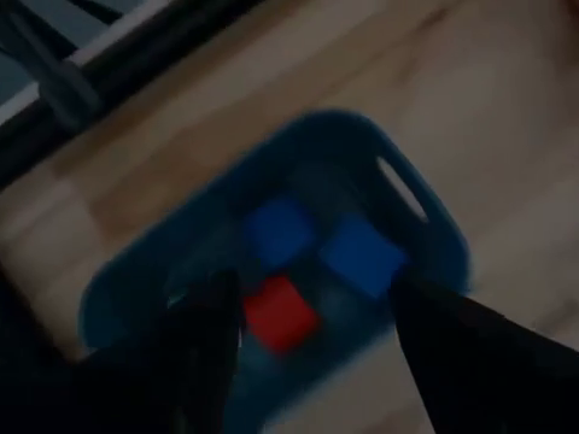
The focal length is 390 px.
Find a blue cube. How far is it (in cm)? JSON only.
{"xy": [361, 254], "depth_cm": 19.3}
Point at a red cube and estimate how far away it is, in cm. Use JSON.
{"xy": [282, 321], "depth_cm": 19.4}
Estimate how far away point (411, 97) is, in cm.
22.0
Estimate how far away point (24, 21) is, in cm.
20.1
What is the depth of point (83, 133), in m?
0.225
